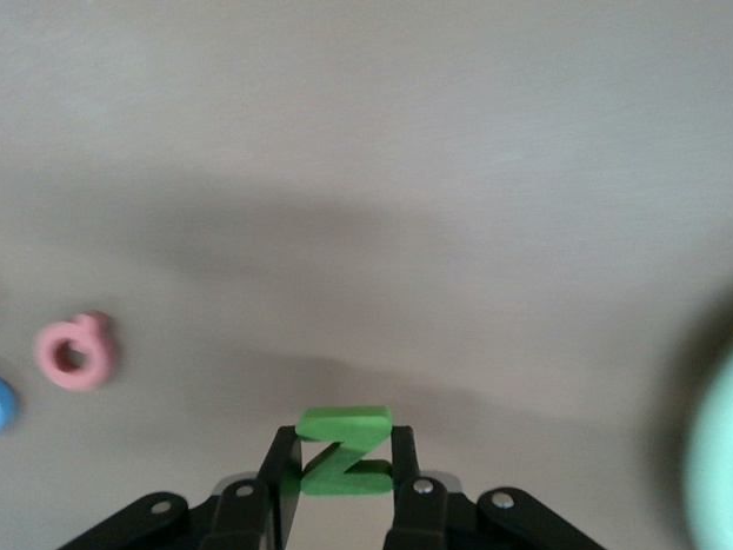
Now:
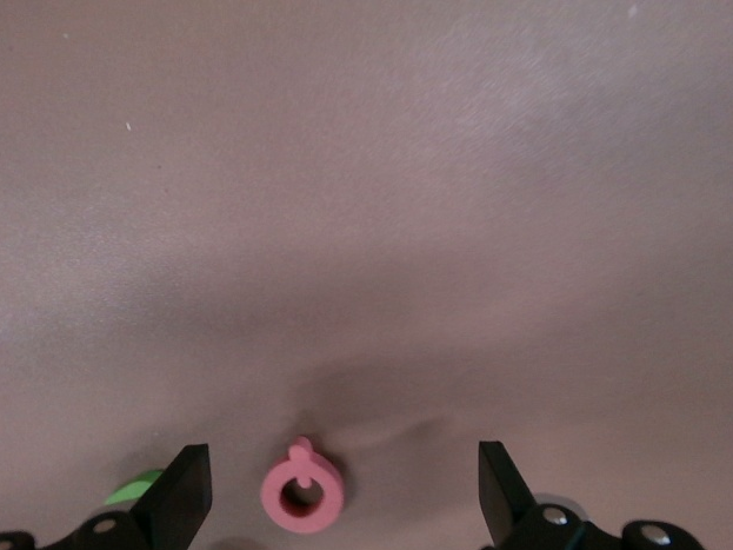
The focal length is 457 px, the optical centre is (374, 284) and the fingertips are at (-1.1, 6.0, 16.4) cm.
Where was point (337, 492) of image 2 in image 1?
[104, 370]
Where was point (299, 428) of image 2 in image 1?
[101, 306]
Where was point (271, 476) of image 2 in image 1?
[52, 327]
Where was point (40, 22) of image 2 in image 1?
out of view
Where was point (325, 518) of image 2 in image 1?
[83, 383]
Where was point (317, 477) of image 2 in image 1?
[93, 349]
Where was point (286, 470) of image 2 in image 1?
[70, 330]
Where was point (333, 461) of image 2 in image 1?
[115, 345]
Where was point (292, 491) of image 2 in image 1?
[65, 348]
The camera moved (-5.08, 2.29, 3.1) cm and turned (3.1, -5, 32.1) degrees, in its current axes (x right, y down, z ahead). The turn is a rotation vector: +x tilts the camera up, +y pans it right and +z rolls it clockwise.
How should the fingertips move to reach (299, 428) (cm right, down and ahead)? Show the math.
Same point in image 1: (101, 306)
Lens distortion: small
With the camera's turn undone = (101, 306) rotated by (-3.1, 5, -32.1) degrees = (205, 455)
Parallax in x = 205 − 299 = -94 px
Pixels from centre = 205 − 374 = -169 px
Depth = (focal length × move right − pixels from centre × move ahead) / parallax = (457 × (-5.08) − (-169) × 3.1) / (-94) = (-2321.56 − (-523.9)) / (-94) = -1797.66 / (-94) = 19.1 cm
Right of the camera = (x − centre x) × depth / focal length = (299 − 374) × 19.1 / 457 = -3.1 cm
Down from the camera = (y − centre y) × depth / focal length = (428 − 284) × 19.1 / 457 = 6.0 cm
From the fingertips = (right, down, depth) − fingertips = (-3.1, 6.0, 19.1) − (-1.1, 6.0, 16.4) = (-2.0, 0.0, 2.7) cm
Between the fingers? no
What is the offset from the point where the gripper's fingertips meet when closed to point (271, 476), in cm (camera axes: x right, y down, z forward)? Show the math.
Same point in image 1: (52, 327)
Lens distortion: small
With the camera's turn undone = (52, 327) rotated by (-3.1, 5, -32.1) degrees = (177, 497)
Parallax in x = 177 − 271 = -94 px
Pixels from centre = 177 − 374 = -197 px
Depth = (focal length × move right − pixels from centre × move ahead) / parallax = (457 × (-5.08) − (-197) × 3.1) / (-94) = (-2321.56 − (-610.7)) / (-94) = -1710.86 / (-94) = 18.2 cm
Right of the camera = (x − centre x) × depth / focal length = (271 − 374) × 18.2 / 457 = -4.1 cm
Down from the camera = (y − centre y) × depth / focal length = (476 − 284) × 18.2 / 457 = 7.6 cm
From the fingertips = (right, down, depth) − fingertips = (-4.1, 7.6, 18.2) − (-1.1, 6.0, 16.4) = (-3.0, 1.6, 1.8) cm
Between the fingers? no
